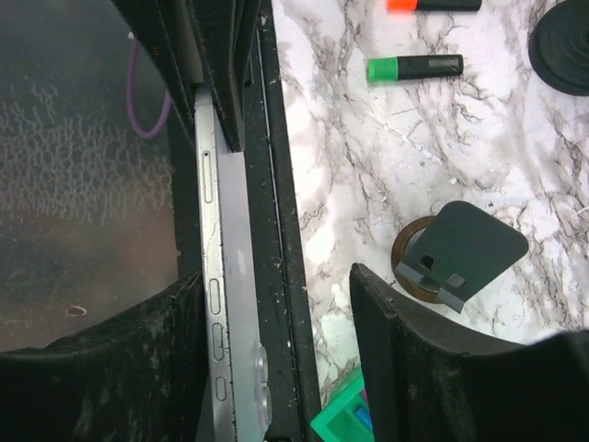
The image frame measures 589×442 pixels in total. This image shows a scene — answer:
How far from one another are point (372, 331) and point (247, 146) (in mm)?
365

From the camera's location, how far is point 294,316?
15.93 inches

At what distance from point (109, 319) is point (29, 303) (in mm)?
466

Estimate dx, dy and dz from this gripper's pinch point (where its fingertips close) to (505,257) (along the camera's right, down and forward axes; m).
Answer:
(0.166, 0.006, 0.126)

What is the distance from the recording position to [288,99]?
43.6cm

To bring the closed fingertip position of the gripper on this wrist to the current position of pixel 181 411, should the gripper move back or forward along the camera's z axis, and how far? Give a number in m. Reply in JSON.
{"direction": "back", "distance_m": 0.051}

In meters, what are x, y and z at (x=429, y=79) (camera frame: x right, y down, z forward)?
(0.153, -0.167, 0.416)

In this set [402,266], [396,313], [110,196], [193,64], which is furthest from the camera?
[110,196]

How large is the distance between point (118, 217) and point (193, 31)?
1.261ft

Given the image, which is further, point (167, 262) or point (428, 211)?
point (167, 262)

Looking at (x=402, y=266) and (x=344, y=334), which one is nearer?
(x=402, y=266)

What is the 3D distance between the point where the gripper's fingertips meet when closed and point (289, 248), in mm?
266

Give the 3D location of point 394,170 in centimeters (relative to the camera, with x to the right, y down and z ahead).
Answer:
(11.0, -6.0, 40.8)

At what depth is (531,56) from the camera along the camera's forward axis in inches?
15.74

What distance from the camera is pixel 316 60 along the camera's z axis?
438mm

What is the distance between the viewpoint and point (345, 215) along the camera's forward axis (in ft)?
1.34

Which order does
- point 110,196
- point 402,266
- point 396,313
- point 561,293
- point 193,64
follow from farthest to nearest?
1. point 110,196
2. point 561,293
3. point 402,266
4. point 193,64
5. point 396,313

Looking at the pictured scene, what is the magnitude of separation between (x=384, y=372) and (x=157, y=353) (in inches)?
2.13

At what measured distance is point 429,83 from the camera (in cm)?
41.6

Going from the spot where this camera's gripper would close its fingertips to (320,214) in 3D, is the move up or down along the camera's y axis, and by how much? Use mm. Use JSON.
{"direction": "up", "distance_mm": 30}

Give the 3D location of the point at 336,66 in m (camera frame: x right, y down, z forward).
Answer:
(0.047, -0.189, 0.434)

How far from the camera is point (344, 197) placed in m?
0.41

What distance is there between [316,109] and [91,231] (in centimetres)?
31.5

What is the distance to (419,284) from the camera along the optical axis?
0.34 meters

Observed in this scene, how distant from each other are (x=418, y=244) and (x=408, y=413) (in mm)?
263

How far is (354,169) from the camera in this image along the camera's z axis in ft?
1.36
